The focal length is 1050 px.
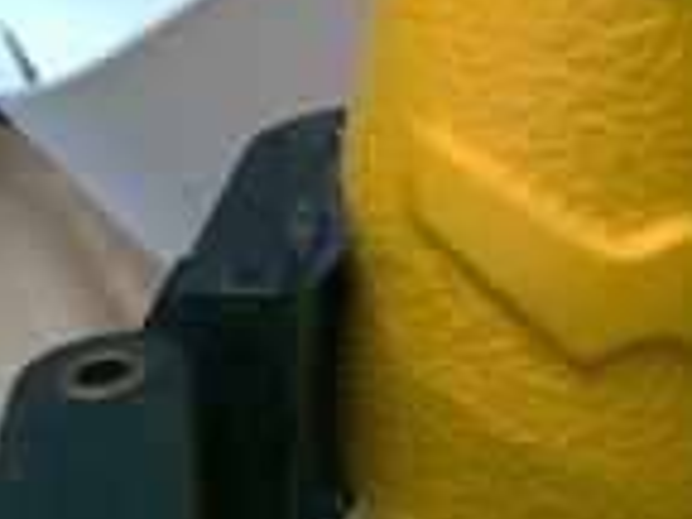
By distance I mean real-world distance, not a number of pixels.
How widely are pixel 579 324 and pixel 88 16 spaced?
13.06 inches

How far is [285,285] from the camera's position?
75mm

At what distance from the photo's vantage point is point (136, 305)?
15.84 inches

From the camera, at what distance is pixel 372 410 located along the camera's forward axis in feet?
0.266

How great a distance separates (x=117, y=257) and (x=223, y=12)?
221 millimetres

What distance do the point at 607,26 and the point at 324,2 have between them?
16.8 centimetres

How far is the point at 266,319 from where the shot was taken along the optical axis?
7.5 cm

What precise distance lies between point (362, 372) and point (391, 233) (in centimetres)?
1.1

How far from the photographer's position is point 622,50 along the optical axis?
2.63 inches

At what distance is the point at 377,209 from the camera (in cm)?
7.9

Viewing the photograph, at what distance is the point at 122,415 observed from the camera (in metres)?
0.068

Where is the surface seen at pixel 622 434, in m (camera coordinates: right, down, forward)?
(0.019, 0.012, 0.072)

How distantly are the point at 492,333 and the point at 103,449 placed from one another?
2.6 centimetres

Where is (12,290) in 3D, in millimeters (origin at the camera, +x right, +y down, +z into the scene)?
(-133, 11, 444)

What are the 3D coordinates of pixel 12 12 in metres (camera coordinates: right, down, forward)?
(-0.106, -0.080, 0.341)

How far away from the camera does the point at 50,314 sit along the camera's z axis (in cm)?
42.3

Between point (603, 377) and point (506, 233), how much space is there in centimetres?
1.2

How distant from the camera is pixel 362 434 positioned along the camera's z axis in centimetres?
8.2
